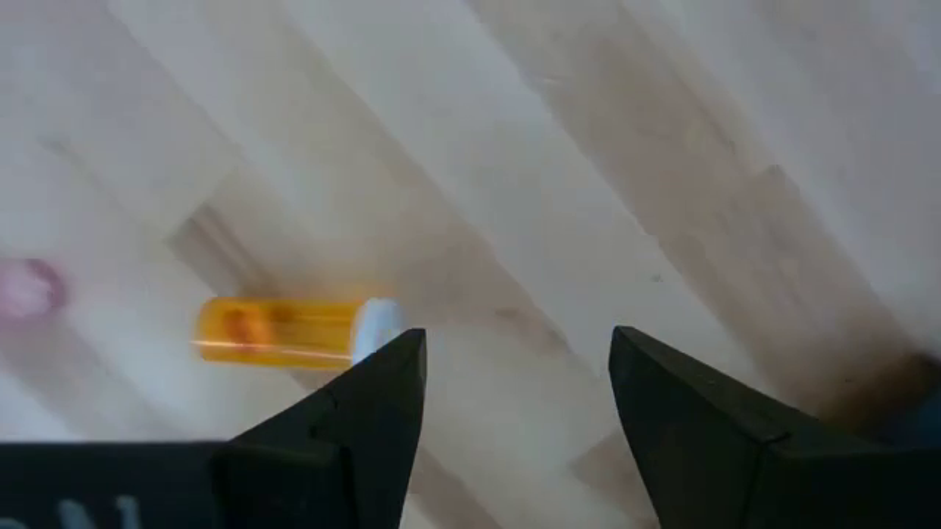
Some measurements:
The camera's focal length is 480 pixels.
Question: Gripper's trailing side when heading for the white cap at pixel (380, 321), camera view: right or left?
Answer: Right

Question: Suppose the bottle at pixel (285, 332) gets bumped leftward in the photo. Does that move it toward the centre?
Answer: No

